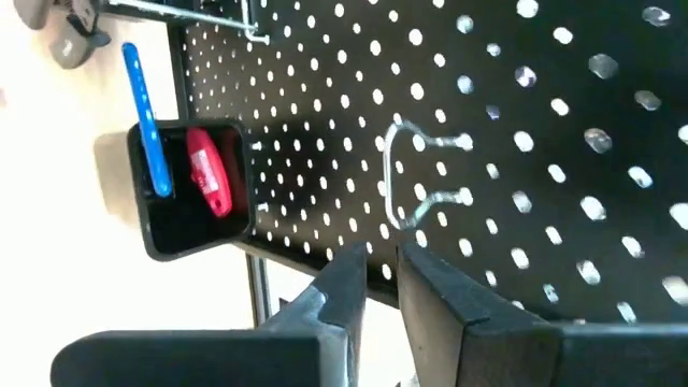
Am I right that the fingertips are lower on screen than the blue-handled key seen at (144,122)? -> yes
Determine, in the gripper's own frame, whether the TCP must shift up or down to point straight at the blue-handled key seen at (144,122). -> up
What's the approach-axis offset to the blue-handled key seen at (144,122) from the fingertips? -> 11.6 centimeters
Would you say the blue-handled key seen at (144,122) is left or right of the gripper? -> left
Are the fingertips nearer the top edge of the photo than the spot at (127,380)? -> yes
